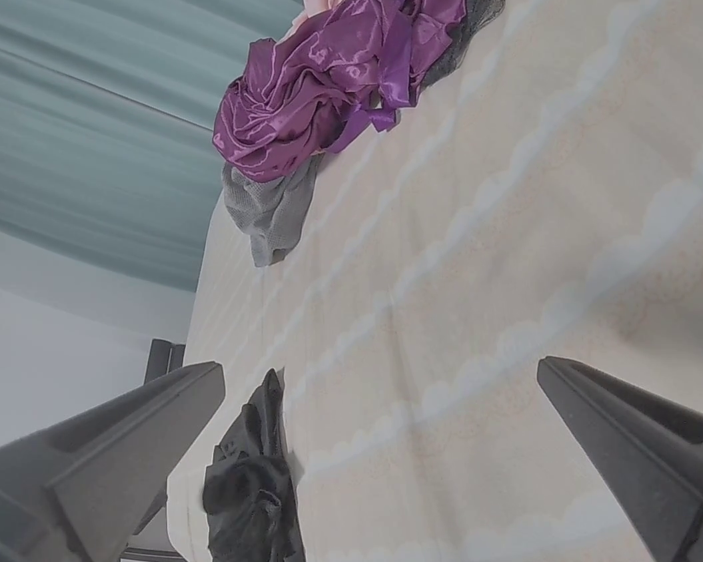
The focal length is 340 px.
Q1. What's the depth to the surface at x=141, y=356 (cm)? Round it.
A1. 254 centimeters

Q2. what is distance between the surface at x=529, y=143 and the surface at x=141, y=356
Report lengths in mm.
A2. 3025 millimeters

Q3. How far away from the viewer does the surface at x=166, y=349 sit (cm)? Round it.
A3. 255 centimeters

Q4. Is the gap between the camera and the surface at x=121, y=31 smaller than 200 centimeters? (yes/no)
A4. yes

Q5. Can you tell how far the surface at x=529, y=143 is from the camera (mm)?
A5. 152 millimeters

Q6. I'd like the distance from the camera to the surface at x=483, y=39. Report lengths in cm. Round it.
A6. 19 centimeters

